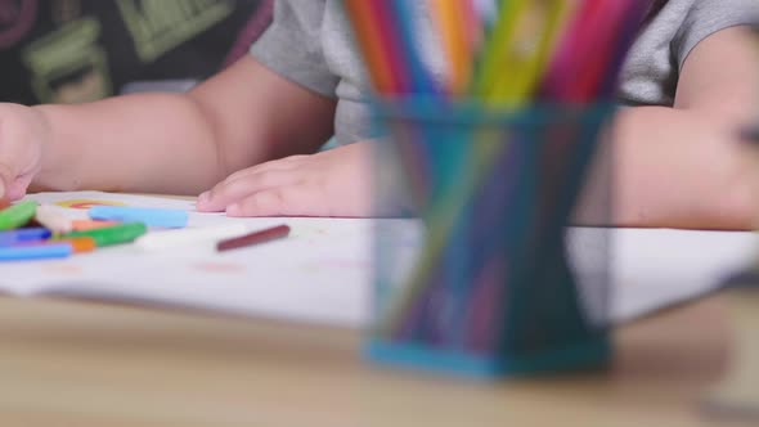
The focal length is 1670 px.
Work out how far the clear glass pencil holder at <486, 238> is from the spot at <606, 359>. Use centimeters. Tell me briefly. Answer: It comes to 7 cm.
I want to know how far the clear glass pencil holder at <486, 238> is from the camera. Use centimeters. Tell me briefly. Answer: That's 61 cm.
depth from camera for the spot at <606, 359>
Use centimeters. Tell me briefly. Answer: Looks like 63 cm.
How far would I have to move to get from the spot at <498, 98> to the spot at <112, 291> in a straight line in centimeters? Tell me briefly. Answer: Somewhere around 19 cm.
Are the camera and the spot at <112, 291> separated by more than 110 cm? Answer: Nope.
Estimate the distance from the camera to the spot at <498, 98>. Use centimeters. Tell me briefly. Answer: That's 61 cm.
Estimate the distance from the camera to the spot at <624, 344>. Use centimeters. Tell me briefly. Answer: I'd say 65 cm.
